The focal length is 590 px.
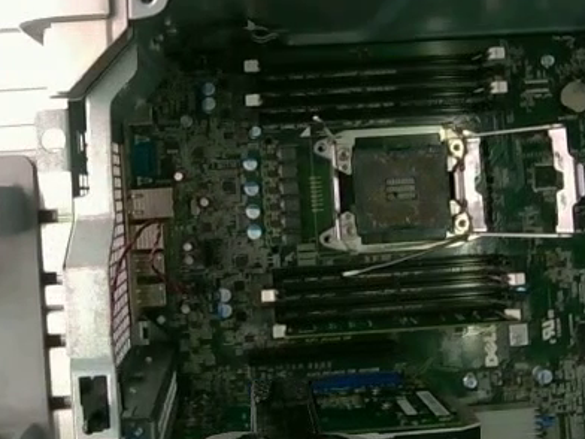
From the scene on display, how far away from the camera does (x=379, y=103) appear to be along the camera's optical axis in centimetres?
36.4

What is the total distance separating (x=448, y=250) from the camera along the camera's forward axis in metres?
0.37

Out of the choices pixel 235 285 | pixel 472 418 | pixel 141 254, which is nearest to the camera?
pixel 472 418

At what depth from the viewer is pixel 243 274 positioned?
0.36 meters

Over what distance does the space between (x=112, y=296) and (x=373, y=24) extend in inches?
8.38

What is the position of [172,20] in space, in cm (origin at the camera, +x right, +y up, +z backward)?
(-5.8, 9.7, -27.9)

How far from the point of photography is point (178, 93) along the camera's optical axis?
1.158 feet

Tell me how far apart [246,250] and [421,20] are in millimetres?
166

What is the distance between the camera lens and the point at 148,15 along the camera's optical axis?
20.8cm

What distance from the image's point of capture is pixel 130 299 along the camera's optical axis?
0.32 m

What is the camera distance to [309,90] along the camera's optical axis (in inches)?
14.15

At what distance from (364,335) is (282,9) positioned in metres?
0.20

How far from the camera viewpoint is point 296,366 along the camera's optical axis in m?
0.37

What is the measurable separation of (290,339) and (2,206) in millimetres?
188

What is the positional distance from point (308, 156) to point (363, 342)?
11.9cm

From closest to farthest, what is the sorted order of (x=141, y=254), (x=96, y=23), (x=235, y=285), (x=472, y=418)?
(x=96, y=23) → (x=472, y=418) → (x=141, y=254) → (x=235, y=285)

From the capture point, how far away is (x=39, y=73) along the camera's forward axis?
0.36 meters

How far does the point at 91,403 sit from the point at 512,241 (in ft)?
0.90

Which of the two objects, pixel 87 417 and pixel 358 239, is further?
pixel 358 239

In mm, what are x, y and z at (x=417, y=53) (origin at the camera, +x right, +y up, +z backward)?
(77, 103, -366)

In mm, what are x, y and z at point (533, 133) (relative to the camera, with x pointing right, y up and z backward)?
(150, 54, -378)

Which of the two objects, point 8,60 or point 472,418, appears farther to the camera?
point 8,60
